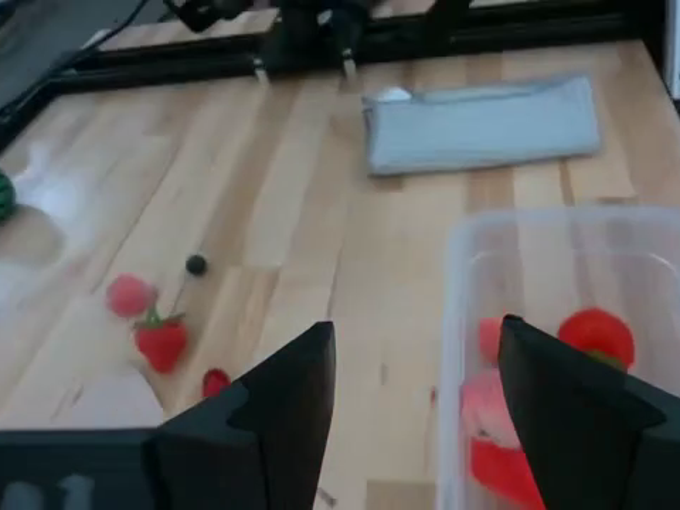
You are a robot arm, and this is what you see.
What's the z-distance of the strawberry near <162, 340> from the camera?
31.0 cm

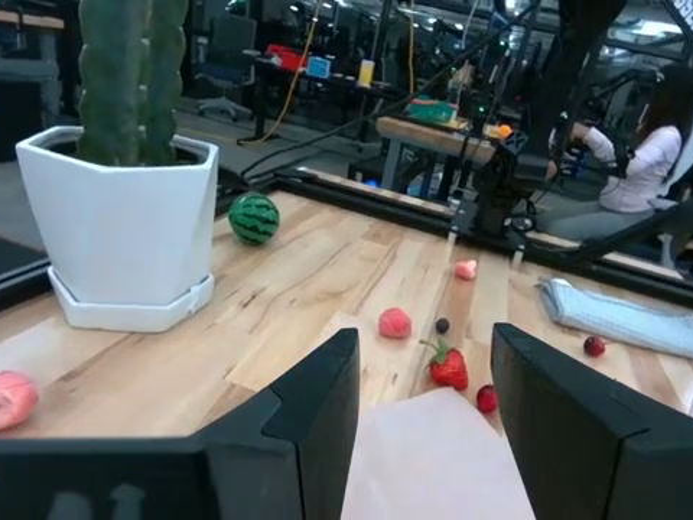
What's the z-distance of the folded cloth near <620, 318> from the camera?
54.8 cm

